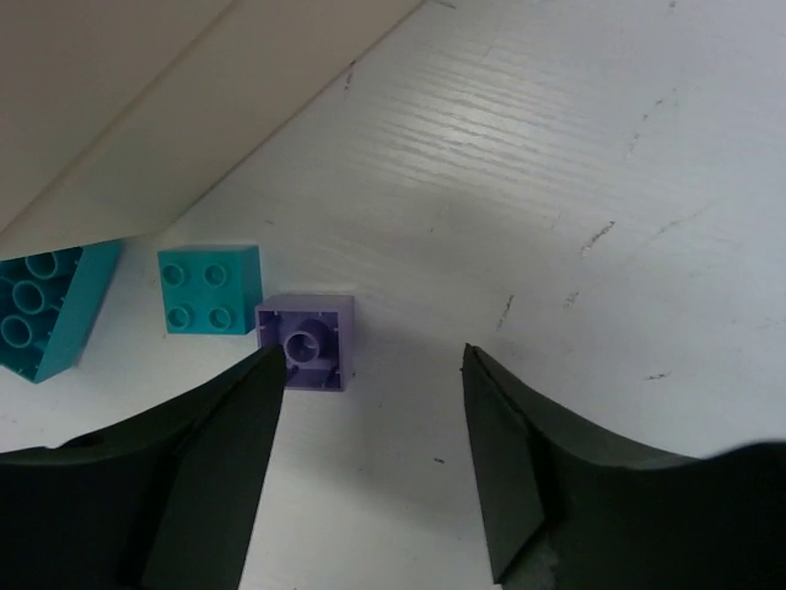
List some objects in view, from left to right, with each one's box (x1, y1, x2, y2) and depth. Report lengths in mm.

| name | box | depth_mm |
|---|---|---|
| teal toy block | [0, 241, 122, 384] | 181 |
| teal toy block | [158, 246, 263, 334] | 174 |
| purple toy block | [255, 294, 354, 391] | 171 |

